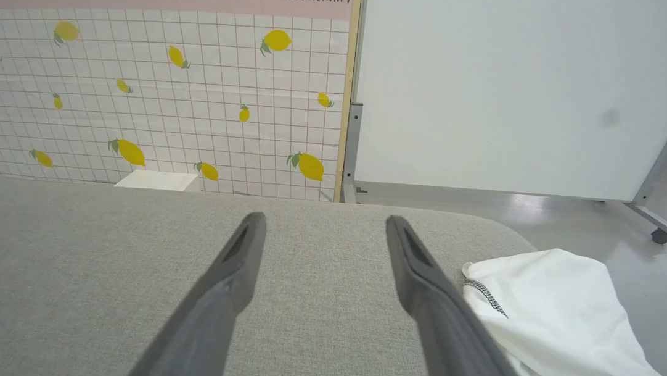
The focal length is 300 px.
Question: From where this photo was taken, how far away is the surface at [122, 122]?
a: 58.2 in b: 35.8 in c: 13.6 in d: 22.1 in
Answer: b

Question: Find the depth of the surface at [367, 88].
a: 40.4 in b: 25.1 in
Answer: a

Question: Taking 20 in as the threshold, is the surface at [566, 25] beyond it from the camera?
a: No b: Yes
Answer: b

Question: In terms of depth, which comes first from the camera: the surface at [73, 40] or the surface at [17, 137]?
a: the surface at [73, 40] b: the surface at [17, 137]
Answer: a

